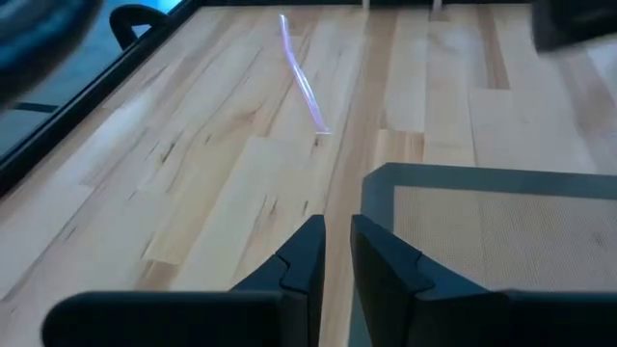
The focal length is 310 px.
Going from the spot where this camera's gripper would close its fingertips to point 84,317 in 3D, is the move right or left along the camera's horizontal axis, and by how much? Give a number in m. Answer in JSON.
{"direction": "left", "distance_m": 0.036}

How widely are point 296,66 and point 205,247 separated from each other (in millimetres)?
273

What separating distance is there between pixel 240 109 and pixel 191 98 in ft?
0.250

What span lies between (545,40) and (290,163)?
0.740ft

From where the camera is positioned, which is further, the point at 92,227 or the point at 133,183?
the point at 133,183

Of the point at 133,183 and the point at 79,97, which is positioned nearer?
the point at 133,183

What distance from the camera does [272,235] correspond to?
0.259 m

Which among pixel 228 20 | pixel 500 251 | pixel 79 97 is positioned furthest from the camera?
pixel 228 20

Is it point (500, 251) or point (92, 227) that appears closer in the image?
point (500, 251)

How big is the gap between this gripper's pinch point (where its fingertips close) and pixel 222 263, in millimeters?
168

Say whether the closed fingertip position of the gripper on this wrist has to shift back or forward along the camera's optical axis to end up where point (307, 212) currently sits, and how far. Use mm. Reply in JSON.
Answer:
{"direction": "forward", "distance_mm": 161}

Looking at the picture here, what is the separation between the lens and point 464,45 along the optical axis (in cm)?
41.1

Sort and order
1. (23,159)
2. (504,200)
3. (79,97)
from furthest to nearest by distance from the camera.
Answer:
(79,97) > (23,159) > (504,200)

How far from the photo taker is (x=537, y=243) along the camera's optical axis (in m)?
0.230

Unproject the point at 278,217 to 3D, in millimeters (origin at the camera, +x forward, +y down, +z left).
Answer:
(270, 35, 28)

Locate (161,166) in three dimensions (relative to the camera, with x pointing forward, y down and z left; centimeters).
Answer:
(32.7, -1.1, 15.7)

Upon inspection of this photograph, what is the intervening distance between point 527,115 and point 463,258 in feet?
0.612

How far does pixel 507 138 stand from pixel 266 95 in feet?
0.878

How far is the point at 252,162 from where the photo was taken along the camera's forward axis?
0.316m

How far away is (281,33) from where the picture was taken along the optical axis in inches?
19.32

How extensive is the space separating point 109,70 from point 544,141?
1.775ft

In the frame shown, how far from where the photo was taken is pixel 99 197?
0.308m

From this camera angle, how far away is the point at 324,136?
328mm

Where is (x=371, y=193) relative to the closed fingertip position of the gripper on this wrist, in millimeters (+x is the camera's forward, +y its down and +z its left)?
(166, -5, -44)

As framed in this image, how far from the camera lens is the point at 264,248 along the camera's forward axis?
9.96 inches

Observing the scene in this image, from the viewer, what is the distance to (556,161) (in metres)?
0.275

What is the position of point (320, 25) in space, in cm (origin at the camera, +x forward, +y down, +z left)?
(49.4, -24.0, -1.6)
